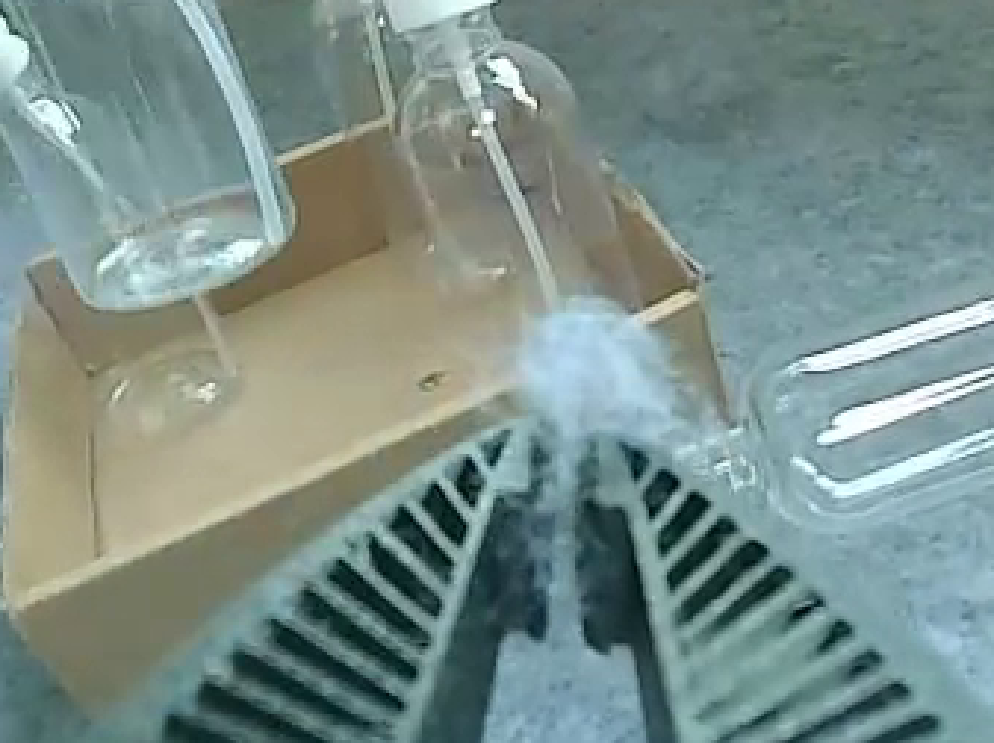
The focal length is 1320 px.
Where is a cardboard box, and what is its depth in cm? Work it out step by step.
Pixel: (128, 505)
Endpoints: (5, 515), (447, 304)
Size in the image = √((447 − 5)² + (515 − 304)²) = 490 px
Real size ≈ 12.8 cm
Depth = focal length × real size / size in the image = 1320 × 12.8 / 490 = 34.5 cm
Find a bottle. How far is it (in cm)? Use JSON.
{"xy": [499, 163], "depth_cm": 28.6}
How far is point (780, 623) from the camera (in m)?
0.10
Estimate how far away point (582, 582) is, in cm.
12.0
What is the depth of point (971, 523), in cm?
27.2
